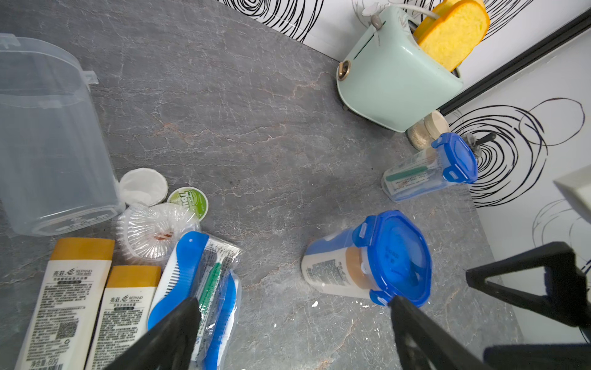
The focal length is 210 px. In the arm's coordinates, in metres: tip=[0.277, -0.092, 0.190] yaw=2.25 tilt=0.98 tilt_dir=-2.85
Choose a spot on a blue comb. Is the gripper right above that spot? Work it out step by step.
Blue comb: at (191, 244)
Spot straight below the gripper: (220, 292)
Gap right in the picture ≈ -0.037 m
Gap up in the picture ≈ 0.044 m
Picture right, in the arm's axes = (cos(yaw), sin(yaw)) = (cos(2.25), sin(2.25)) = (-0.628, 0.778)
Picture up, in the arm's axes = (-sin(yaw), cos(yaw)) = (-0.778, -0.628)
Move = gap right × picture right + gap up × picture up = -0.037 × (-0.628, 0.778) + 0.044 × (-0.778, -0.628) = (-0.011, -0.056) m
Goal = tip + move = (0.277, -0.092) + (-0.011, -0.056) = (0.266, -0.148) m
Length of the move = √((-0.011)² + (-0.056)²) = 0.057 m
Lined up (within 0.02 m)? 0.057 ≥ 0.02, so no
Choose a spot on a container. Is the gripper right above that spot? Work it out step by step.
Container: at (370, 261)
Spot straight below the gripper: (220, 292)
Gap right in the picture ≈ 0.105 m
Gap up in the picture ≈ 0.025 m
Picture right, in the arm's axes = (cos(yaw), sin(yaw)) = (cos(2.25), sin(2.25)) = (-0.628, 0.778)
Picture up, in the arm's axes = (-sin(yaw), cos(yaw)) = (-0.778, -0.628)
Move = gap right × picture right + gap up × picture up = 0.105 × (-0.628, 0.778) + 0.025 × (-0.778, -0.628) = (-0.085, 0.066) m
Goal = tip + move = (0.277, -0.092) + (-0.085, 0.066) = (0.192, -0.026) m
Length of the move = √((-0.085)² + 0.066²) = 0.108 m
Lined up (within 0.02 m)? 0.108 ≥ 0.02, so no
